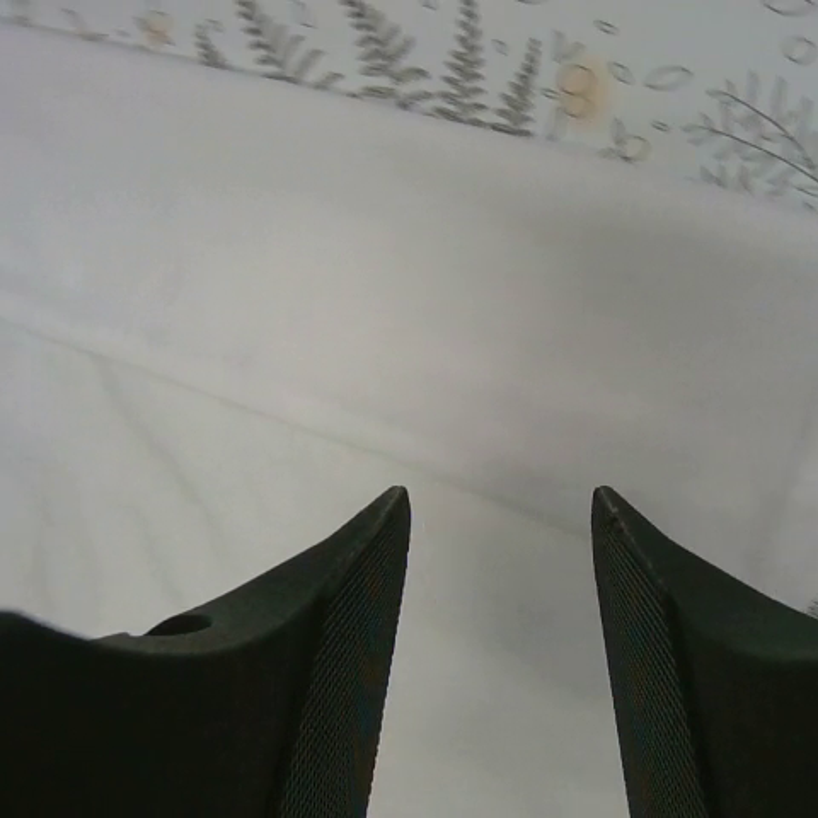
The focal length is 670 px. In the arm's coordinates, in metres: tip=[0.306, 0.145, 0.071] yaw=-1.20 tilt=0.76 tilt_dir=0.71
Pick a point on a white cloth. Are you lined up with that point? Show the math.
White cloth: at (253, 307)
Where the gripper would land if lowered straight down: (559, 451)
Gap right in the picture ≈ -0.104 m
Gap up in the picture ≈ 0.044 m
Picture right, in the arm's axes = (cos(yaw), sin(yaw)) = (cos(-1.20), sin(-1.20)) = (0.362, -0.932)
Picture up, in the arm's axes = (-sin(yaw), cos(yaw)) = (0.932, 0.362)
Move = gap right · picture right + gap up · picture up = -0.104 · (0.362, -0.932) + 0.044 · (0.932, 0.362) = (0.003, 0.113) m
New position = tip + move = (0.306, 0.145) + (0.003, 0.113) = (0.309, 0.258) m
Length of the move = √(0.003² + 0.113²) = 0.113 m
Lined up (within 0.02 m)? 0.113 ≥ 0.02, so no
